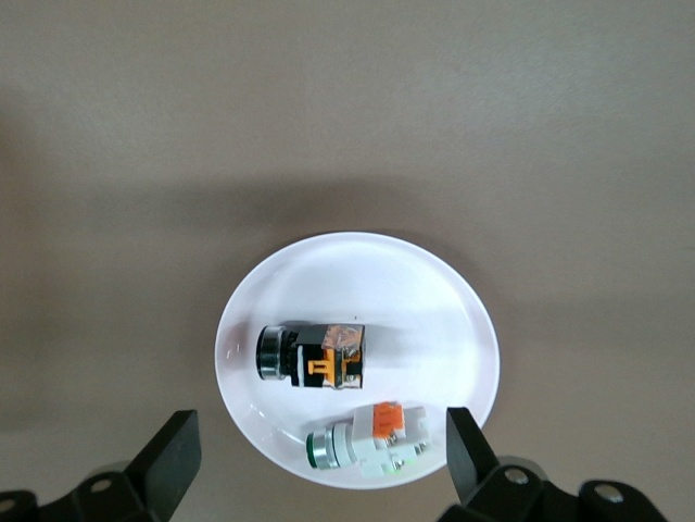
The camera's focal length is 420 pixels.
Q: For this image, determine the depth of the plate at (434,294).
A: about 26.8 cm
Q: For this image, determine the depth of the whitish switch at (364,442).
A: about 26.7 cm
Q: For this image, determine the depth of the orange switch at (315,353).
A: about 25.2 cm
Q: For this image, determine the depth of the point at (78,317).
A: about 30.0 cm
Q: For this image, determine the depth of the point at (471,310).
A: about 26.5 cm
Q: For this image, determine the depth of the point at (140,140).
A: about 26.5 cm
